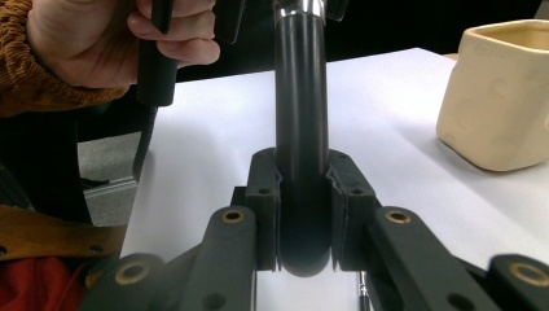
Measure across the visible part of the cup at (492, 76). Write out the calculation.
Actual span ≈ 12.8 cm
Edge pixels: (492, 25), (492, 170)
Apparent span = 170 − 25 = 145 px
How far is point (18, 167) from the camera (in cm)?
35.6
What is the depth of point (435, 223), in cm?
21.3
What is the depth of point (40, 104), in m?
0.22
